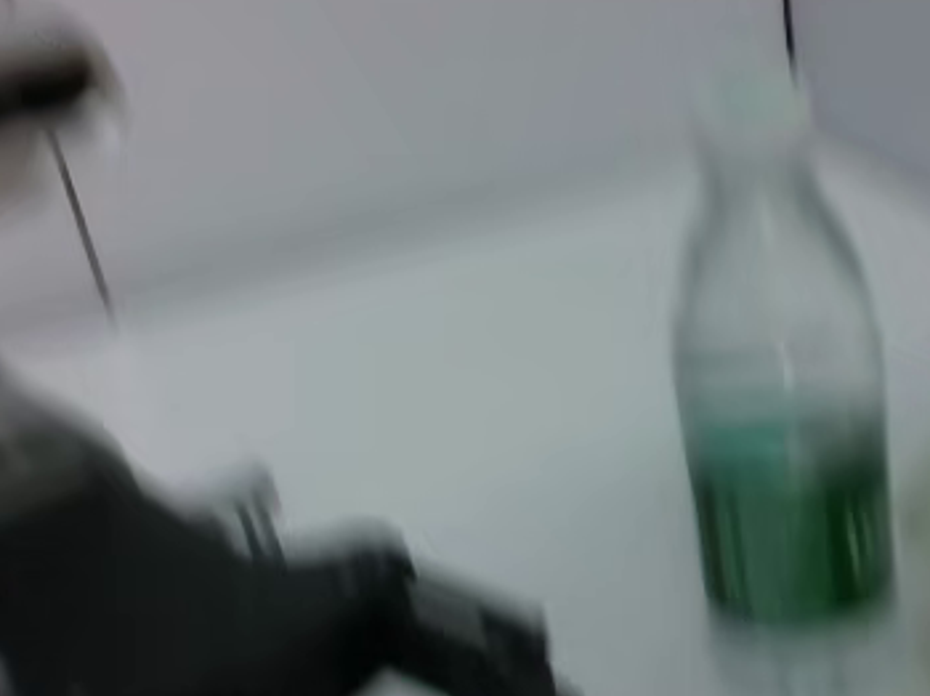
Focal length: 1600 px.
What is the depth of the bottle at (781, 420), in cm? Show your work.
True span: about 15.5 cm
Endpoints: (762, 72), (793, 624)
Span in the image = sqrt((793 - 762)^2 + (624 - 72)^2) = 553 px
Depth = focal length * true span / span in the image = 1600 * 15.5 / 553 = 44.8 cm
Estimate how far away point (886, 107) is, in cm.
83.9
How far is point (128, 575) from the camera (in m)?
0.338
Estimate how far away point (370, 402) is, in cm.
70.3
